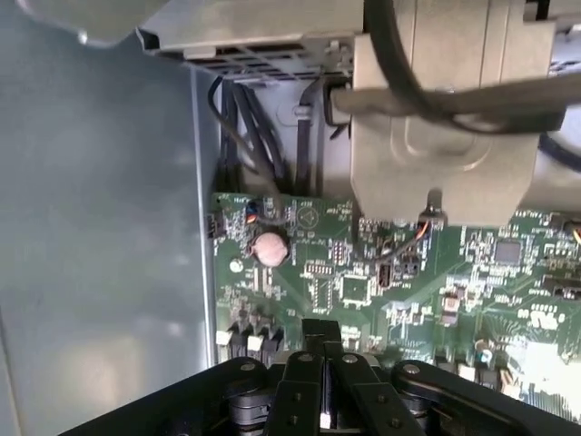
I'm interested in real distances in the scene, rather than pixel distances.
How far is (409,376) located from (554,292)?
11.9 centimetres

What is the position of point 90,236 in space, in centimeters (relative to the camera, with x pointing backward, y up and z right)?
(-13.2, -0.5, -7.5)

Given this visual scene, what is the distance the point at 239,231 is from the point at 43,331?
11.5 cm

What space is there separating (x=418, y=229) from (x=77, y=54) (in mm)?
164

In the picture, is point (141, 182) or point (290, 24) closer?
point (290, 24)

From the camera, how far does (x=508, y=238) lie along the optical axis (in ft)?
0.571

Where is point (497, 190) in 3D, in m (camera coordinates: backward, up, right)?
(-0.097, 0.009, 0.057)

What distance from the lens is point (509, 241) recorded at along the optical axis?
6.86 inches

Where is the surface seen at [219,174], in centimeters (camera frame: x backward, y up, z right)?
(-22.0, 2.9, -4.4)

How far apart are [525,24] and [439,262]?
4.78 inches

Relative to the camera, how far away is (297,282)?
0.211m

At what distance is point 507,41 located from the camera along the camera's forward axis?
0.294ft

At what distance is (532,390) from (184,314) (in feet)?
0.629

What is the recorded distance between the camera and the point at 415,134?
0.100 meters

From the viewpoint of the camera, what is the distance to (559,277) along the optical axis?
17.1 centimetres

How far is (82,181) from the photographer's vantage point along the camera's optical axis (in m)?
0.127

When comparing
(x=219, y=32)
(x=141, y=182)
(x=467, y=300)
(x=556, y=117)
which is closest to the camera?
(x=556, y=117)

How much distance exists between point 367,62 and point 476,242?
0.121m

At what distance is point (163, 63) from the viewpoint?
17.1 centimetres

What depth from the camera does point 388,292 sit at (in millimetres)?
197

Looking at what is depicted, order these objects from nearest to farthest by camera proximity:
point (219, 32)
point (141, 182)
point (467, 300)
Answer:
point (219, 32) → point (141, 182) → point (467, 300)

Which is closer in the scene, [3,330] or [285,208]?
[3,330]

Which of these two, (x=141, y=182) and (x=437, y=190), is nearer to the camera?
(x=437, y=190)
